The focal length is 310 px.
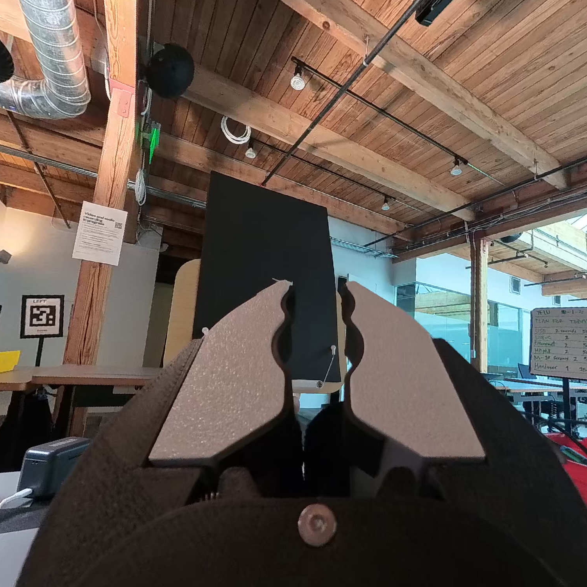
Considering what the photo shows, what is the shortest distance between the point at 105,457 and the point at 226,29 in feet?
11.316

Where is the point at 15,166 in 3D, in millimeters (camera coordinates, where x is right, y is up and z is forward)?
(-4255, 1914, 5402)

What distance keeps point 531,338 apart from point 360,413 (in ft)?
5.785

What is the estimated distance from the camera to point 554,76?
8.671 ft

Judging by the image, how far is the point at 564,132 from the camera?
3.212m

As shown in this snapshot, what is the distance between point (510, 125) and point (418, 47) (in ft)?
4.703

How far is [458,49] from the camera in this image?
257.3 centimetres

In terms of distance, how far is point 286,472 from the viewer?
13.3 cm

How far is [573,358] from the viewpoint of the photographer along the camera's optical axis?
1271 millimetres

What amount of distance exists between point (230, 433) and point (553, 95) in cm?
411.8

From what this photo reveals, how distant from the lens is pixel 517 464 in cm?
5.6

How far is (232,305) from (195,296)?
0.212 feet

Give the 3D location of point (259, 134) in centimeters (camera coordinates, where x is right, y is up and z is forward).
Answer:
(-37.1, 186.1, 390.8)

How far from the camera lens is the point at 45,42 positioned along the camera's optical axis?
2.113m

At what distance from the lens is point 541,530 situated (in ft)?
0.151

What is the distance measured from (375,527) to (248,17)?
3368 millimetres

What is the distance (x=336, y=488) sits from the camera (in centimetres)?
9.2

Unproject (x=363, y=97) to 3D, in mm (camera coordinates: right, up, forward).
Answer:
(718, 1913, 3175)
